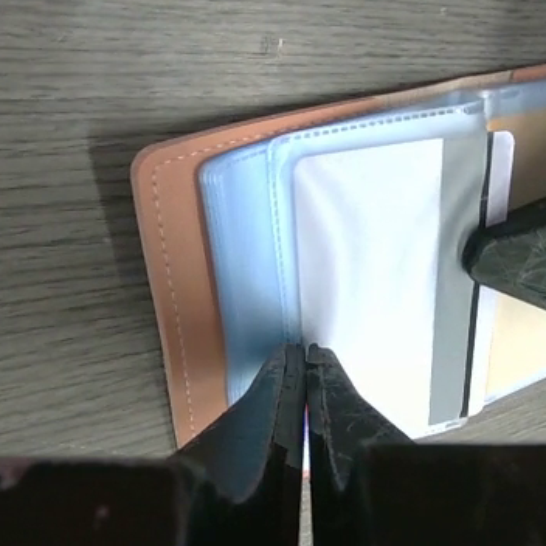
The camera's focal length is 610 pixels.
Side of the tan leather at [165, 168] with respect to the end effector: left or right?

left

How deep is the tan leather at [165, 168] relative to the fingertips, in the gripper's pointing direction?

0.015 m

